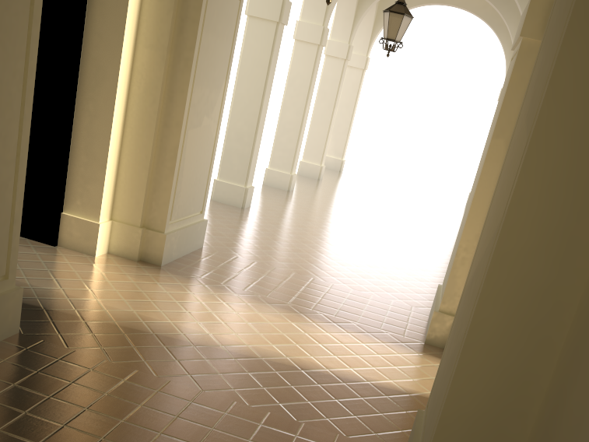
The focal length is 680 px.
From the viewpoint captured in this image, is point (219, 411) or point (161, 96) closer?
point (219, 411)

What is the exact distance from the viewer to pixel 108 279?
789 cm

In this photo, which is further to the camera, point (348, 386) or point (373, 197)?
point (373, 197)

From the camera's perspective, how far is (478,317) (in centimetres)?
357

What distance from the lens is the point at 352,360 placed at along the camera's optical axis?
708 centimetres

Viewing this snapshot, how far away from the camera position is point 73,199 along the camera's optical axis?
8.63m

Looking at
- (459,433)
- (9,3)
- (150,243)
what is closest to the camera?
(459,433)

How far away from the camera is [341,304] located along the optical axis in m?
8.99

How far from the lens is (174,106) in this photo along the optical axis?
858cm

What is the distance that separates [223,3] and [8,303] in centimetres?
491

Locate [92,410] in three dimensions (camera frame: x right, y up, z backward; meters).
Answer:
(-1.50, -1.40, -4.93)

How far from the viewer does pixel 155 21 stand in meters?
8.40

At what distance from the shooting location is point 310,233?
1307 centimetres

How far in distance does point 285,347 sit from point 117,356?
6.00 ft

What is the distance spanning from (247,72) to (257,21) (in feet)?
3.07

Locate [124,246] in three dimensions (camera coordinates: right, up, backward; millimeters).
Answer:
(-2184, -333, -8853)

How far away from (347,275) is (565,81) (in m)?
7.43

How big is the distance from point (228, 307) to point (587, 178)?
5.14 metres

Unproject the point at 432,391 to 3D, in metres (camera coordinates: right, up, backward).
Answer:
(1.03, -1.27, -4.95)

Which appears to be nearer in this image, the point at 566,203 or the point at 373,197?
the point at 566,203

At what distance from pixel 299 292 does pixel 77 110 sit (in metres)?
3.55

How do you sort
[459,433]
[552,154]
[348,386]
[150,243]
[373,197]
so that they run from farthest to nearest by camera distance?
[373,197] > [150,243] > [348,386] > [459,433] > [552,154]

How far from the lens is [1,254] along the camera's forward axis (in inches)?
219
